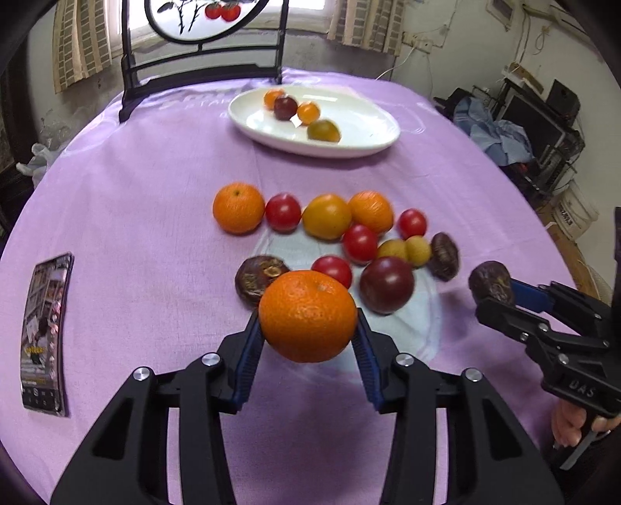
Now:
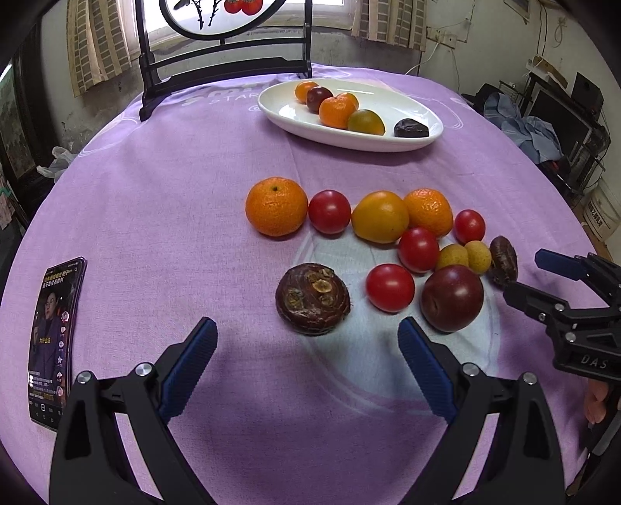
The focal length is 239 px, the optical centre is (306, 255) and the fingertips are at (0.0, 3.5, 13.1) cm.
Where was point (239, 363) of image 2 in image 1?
[206, 337]
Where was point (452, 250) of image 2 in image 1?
[391, 244]
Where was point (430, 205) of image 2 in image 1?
[371, 205]
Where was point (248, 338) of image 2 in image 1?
[214, 317]
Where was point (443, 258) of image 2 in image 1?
[382, 251]
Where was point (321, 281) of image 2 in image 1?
[271, 268]
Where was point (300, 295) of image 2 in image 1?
[254, 278]
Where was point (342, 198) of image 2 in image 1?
[293, 201]
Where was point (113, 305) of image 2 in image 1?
[99, 293]
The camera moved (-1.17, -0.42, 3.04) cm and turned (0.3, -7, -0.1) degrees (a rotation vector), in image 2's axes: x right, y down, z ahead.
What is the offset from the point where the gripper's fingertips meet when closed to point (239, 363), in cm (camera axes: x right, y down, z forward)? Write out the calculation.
In image 1: (206, 337)
Lens distortion: large, but it mostly cancels out here
Without the rotation = (206, 337) rotated by (-0.3, 7, 0.1) degrees = (239, 335)
Shift in y = 335 - 363 = -28 px
Pixels from centre = 335 - 255 = 80 px
Depth = (focal length * move down - pixels from centre * move ahead) / shift = (239 * (-0.42) - 80 * 3.04) / (-28) = (-100.38 - 243.2) / (-28) = -343.58 / (-28) = 12.3 cm
Right of the camera ≈ -3.8 cm
Down from the camera ≈ 6.2 cm
Offset = (right, down, depth) - fingertips = (-3.8, 6.2, 12.3) - (0.0, 3.5, 13.1) = (-3.8, 2.7, -0.8) cm
Between the fingers? no
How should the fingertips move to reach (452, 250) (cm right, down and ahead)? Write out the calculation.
In image 1: (391, 244)
Lens distortion: too large to triangulate
Estimated depth ≈ 14.2 cm
Right of the camera ≈ 10.0 cm
Down from the camera ≈ -0.4 cm
Offset = (right, down, depth) - fingertips = (10.0, -0.4, 14.2) - (0.0, 3.5, 13.1) = (10.0, -3.9, 1.1) cm
Between the fingers? no
